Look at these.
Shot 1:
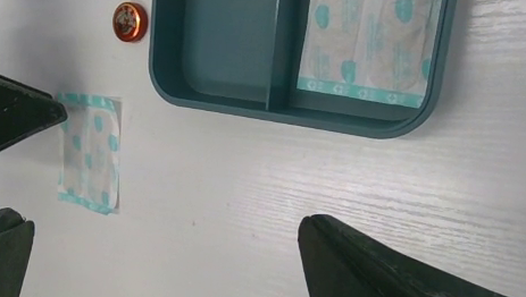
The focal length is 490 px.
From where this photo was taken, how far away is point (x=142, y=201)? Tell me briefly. 33.8 centimetres or so.
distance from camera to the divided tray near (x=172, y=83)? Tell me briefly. I'd estimate 29.5 centimetres.
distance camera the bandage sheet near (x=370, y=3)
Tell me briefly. It's 25.2 centimetres away.
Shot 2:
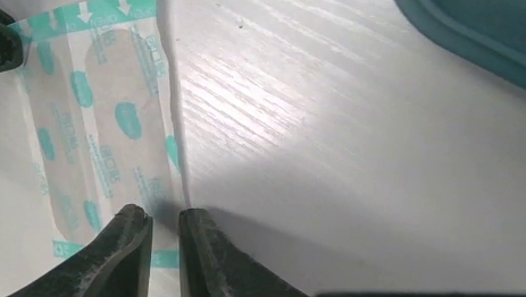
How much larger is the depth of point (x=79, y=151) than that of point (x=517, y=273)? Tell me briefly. 3.8 centimetres more distance.
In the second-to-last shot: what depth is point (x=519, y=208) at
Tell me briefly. Roughly 23.8 centimetres from the viewpoint.
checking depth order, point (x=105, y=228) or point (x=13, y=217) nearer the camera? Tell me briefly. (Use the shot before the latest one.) Point (x=13, y=217), by the look of it.
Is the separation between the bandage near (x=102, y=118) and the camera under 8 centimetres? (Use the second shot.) Nope.
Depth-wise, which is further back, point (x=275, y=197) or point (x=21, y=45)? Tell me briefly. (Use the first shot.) Point (x=21, y=45) is more distant.
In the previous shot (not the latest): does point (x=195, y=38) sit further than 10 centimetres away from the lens Yep.
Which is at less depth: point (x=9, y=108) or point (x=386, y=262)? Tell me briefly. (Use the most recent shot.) It's point (x=386, y=262).
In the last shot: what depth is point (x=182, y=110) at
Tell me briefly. 14.6 centimetres from the camera.
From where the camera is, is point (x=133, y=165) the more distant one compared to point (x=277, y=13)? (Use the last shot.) Yep.
